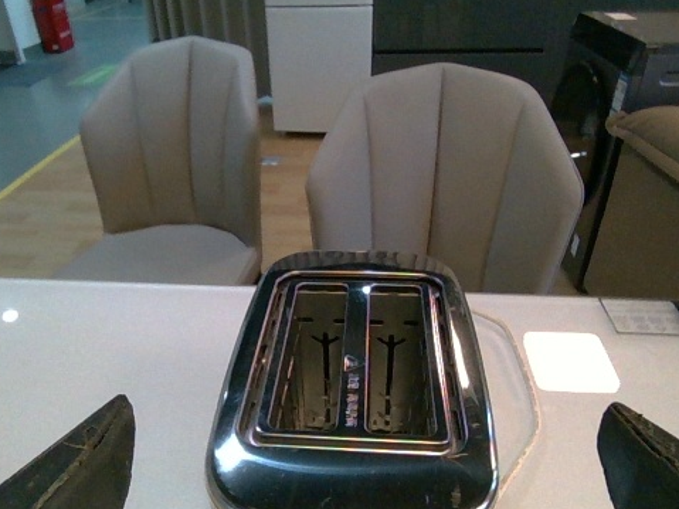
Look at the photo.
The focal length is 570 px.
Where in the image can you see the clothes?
I don't see any clothes in this image.
Locate a toaster and estimate the distance from the camera (inches).
(355, 443), 11.3 in
